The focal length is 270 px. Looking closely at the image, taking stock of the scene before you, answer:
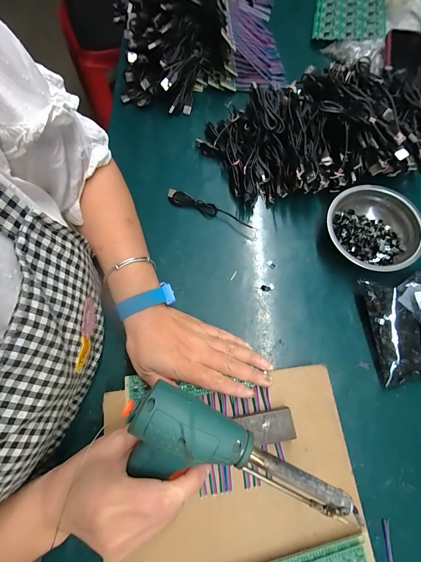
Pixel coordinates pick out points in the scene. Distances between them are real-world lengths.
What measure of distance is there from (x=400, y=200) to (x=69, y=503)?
51.3cm

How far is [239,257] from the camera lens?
396mm

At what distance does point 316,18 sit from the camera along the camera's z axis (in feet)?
1.89

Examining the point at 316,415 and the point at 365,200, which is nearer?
the point at 316,415

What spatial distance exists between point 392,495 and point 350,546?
96mm

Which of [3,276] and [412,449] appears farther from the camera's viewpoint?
[412,449]

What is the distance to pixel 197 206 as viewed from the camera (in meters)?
0.42

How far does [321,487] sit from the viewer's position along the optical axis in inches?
7.71

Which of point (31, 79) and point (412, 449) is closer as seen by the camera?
point (31, 79)

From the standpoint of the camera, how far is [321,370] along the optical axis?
1.013ft

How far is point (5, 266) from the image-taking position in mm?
200

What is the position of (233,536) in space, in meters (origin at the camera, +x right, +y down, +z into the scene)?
(0.023, 0.247, 0.255)

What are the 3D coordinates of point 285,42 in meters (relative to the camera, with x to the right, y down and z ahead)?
(0.162, -0.512, 0.594)

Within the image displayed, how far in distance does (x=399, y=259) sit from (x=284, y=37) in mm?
569

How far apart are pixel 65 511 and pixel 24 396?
0.345 ft

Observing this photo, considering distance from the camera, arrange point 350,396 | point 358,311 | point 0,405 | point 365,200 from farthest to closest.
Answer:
1. point 365,200
2. point 358,311
3. point 350,396
4. point 0,405

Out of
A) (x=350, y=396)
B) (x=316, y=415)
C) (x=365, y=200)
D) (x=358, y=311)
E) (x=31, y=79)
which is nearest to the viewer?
(x=31, y=79)

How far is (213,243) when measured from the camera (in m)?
0.40

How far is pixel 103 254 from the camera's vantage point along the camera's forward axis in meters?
0.33

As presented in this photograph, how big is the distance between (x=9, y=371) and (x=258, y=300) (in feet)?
0.93

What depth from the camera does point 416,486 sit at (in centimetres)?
29.9

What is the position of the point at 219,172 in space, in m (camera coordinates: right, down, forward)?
(0.016, -0.179, 0.455)

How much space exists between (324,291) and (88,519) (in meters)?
0.34
